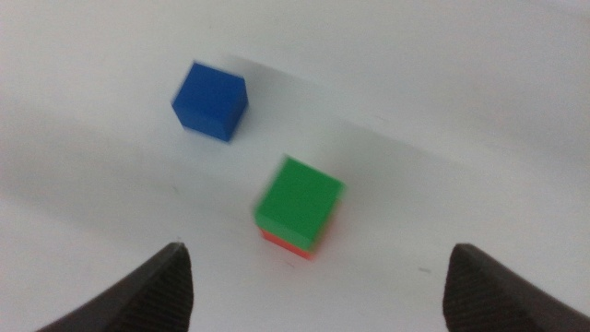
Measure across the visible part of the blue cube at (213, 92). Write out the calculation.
Physical size ≈ 5.9 cm
Endpoints: (200, 131), (221, 71)
Size in the image = √((221 − 200)² + (131 − 71)²) = 64 px
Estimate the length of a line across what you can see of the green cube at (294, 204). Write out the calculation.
Physical size ≈ 4.6 cm
Endpoints: (266, 191), (327, 221)
Size in the image = √((327 − 266)² + (221 − 191)²) = 68 px
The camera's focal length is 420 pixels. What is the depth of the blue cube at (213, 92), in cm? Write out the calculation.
Distance = focal length × physical size / size in the image = 420 × 5.9 / 64 = 38.7 cm
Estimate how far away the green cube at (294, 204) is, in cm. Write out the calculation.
Distance = focal length × physical size / size in the image = 420 × 4.6 / 68 = 28.4 cm
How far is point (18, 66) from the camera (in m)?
0.419
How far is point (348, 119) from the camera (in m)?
0.424
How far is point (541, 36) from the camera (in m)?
0.476
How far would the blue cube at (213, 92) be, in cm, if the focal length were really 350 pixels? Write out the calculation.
Distance = focal length × physical size / size in the image = 350 × 5.9 / 64 = 32.3 cm
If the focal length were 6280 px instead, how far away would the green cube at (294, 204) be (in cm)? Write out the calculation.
Distance = focal length × physical size / size in the image = 6280 × 4.6 / 68 = 424.8 cm
